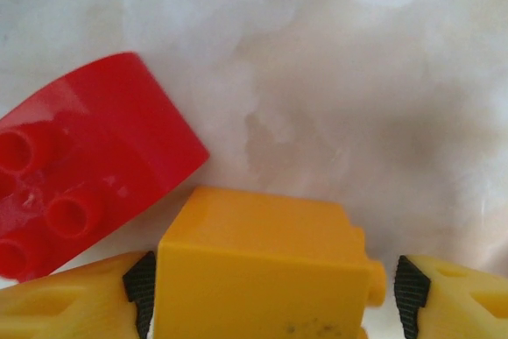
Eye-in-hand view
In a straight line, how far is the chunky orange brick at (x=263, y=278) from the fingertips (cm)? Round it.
4 centimeters.
